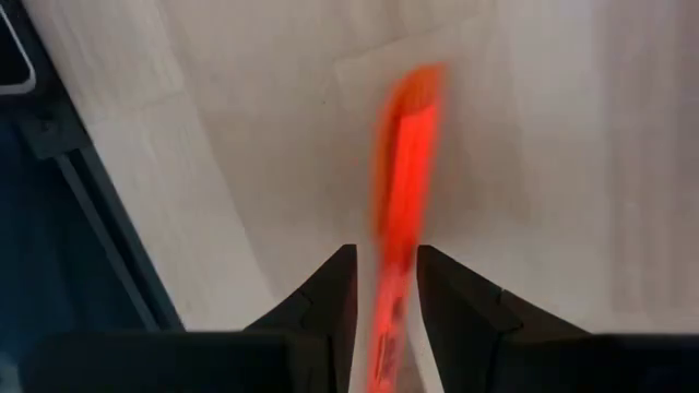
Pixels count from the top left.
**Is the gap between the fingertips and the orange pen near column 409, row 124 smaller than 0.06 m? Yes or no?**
Yes.

